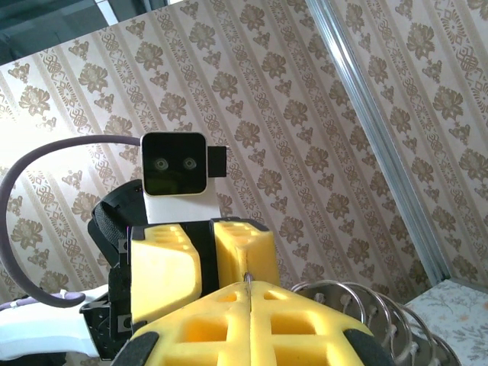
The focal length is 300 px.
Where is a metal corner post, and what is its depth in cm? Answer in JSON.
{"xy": [329, 26], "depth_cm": 77.4}
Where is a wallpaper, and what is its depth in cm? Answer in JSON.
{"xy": [241, 74], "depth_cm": 76.4}
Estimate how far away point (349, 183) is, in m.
0.803
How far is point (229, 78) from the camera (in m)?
0.759
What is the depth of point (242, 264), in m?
0.119
